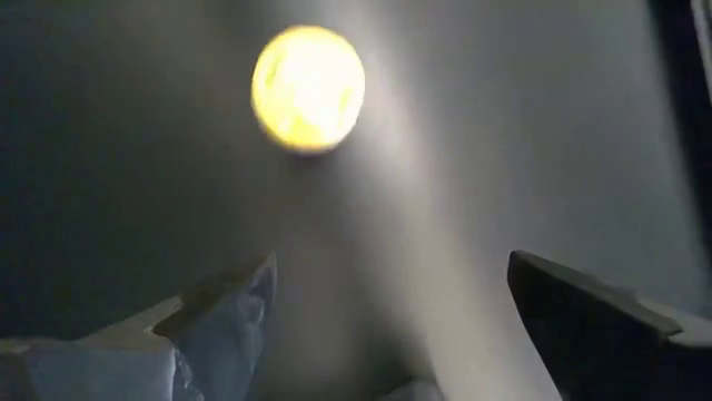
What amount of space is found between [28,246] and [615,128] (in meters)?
0.46

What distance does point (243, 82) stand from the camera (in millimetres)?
258

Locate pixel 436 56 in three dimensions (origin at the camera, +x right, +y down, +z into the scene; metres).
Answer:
(0.056, -0.109, 0.268)

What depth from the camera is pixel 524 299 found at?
0.10 meters

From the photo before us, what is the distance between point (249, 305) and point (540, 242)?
273 millimetres

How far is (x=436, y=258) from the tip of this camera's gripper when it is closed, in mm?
191

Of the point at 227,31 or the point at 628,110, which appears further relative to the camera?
the point at 628,110

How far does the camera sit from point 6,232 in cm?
25.9

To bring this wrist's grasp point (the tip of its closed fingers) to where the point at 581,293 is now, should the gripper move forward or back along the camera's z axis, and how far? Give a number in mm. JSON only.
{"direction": "back", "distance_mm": 32}

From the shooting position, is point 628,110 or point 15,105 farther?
point 628,110

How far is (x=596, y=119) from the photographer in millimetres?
286

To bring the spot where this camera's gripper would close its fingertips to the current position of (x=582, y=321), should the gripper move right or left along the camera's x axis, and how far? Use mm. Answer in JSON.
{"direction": "right", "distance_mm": 37}

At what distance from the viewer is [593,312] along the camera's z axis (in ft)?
0.24

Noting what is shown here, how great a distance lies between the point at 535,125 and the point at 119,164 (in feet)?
1.03

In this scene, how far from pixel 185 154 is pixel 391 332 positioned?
212 mm

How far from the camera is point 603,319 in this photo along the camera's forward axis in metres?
0.07

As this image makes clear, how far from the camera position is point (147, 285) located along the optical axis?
27.4cm

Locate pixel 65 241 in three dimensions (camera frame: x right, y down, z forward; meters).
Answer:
(-0.218, 0.029, 0.263)

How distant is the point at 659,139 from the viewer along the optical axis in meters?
0.29

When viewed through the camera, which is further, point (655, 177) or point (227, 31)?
point (655, 177)

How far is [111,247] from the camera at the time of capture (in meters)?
0.27

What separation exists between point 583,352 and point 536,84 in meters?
0.25

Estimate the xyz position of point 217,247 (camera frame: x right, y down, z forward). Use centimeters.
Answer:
(-10.9, 3.5, 27.4)

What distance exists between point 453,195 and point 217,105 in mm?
189

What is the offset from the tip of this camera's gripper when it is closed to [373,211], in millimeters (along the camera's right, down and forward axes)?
(-1, -12, 172)
